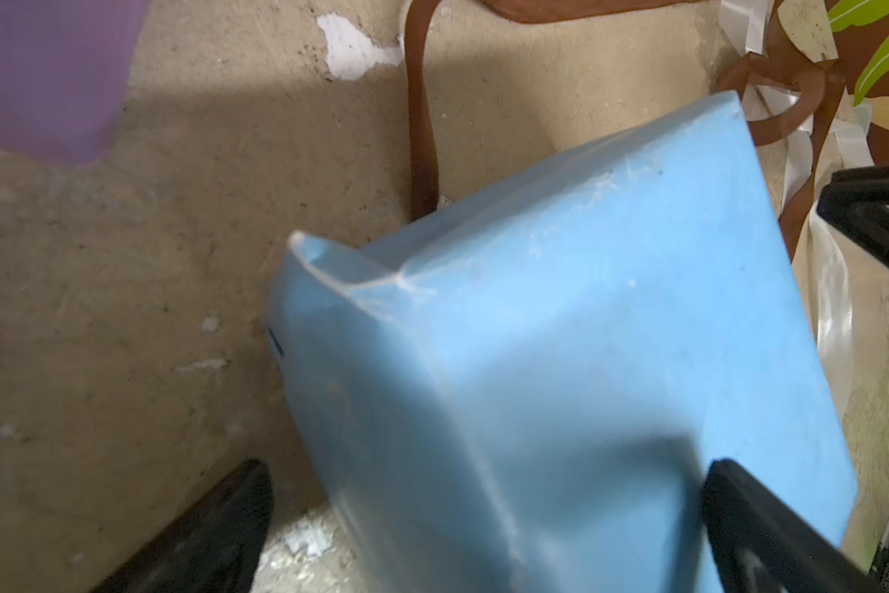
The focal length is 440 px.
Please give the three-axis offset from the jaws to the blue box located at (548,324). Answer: right: 0.4 inches, then up: 1.6 inches, then forward: 0.0 inches
